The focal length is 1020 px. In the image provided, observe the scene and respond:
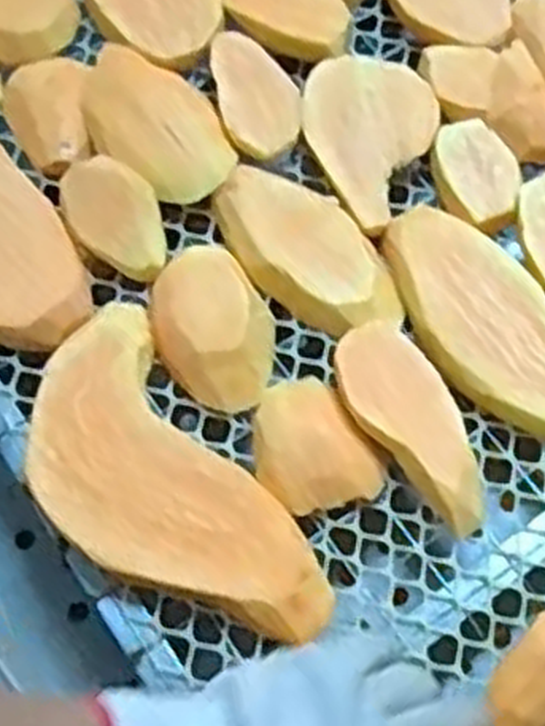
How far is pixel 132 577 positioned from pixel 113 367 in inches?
4.26

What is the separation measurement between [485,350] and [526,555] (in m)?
0.11

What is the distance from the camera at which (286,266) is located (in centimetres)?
55.3

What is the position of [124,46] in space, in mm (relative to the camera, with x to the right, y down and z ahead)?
(-86, -189, 634)

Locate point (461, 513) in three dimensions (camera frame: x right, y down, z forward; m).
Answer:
(0.095, 0.076, 0.503)

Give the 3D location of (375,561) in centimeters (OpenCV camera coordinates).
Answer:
(5.2, 9.9, 50.4)

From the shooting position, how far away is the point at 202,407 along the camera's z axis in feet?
1.78

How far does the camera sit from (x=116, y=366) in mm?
535

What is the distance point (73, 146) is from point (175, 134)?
57 millimetres

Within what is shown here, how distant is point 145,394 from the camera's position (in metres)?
0.53

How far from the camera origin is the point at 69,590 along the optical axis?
1.842 feet

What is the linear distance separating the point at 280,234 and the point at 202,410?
108mm

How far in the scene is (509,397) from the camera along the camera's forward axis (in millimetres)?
518

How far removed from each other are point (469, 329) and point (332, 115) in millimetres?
159

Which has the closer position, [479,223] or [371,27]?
[479,223]

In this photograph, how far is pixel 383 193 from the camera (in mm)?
579

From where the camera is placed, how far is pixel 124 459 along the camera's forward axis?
514 mm

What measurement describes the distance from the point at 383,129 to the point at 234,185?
9.4cm

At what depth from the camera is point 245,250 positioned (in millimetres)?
566
